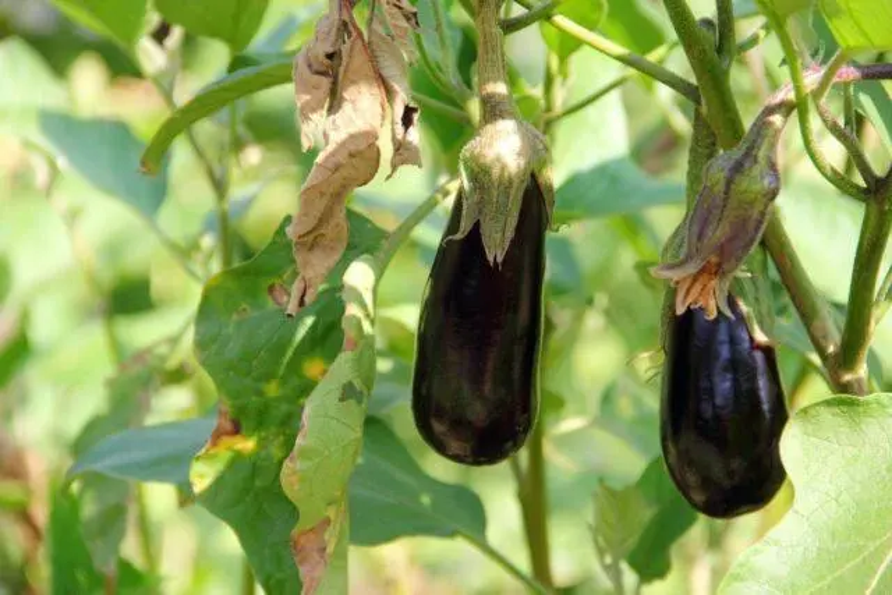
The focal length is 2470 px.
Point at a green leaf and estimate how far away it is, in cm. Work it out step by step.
Pixel: (213, 105)
Opposite edges: (140, 160), (290, 59)
Size in the image = √((290 − 140)² + (160 − 59)²) = 181 px
Actual size ≈ 8.4 cm
Depth = focal length × actual size ÷ size in the image = 2470 × 8.4 ÷ 181 = 114.6 cm
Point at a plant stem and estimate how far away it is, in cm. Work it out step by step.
Pixel: (864, 293)
Opposite edges: (856, 393), (878, 197)
Size in the image = √((878 − 856)² + (393 − 197)²) = 197 px
Actual size ≈ 8.5 cm
Depth = focal length × actual size ÷ size in the image = 2470 × 8.5 ÷ 197 = 106.6 cm
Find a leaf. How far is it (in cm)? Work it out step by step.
Pixel: (336, 172)
Opposite edges: (294, 311), (364, 41)
Size in the image = √((364 − 294)² + (311 − 41)²) = 279 px
Actual size ≈ 11.1 cm
Depth = focal length × actual size ÷ size in the image = 2470 × 11.1 ÷ 279 = 98.3 cm
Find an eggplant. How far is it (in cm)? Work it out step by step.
Pixel: (482, 340)
Opposite edges: (463, 463), (530, 181)
Size in the image = √((530 − 463)² + (463 − 181)²) = 290 px
Actual size ≈ 12.3 cm
Depth = focal length × actual size ÷ size in the image = 2470 × 12.3 ÷ 290 = 104.8 cm
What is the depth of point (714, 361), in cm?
106.9
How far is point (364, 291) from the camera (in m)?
1.079
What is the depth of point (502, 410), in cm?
105.3
